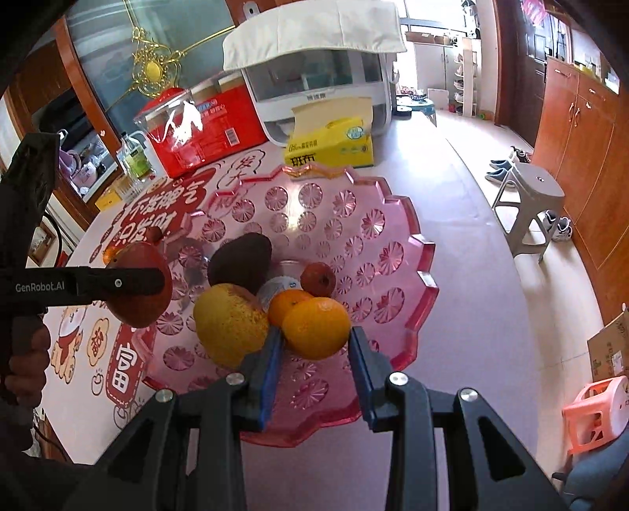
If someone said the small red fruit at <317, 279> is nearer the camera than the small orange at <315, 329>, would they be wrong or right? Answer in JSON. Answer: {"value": "wrong"}
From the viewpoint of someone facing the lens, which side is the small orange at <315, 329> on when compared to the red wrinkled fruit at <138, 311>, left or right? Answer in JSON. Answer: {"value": "left"}
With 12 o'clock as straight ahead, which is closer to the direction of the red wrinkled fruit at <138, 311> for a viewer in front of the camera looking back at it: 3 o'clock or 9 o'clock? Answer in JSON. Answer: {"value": "3 o'clock"}
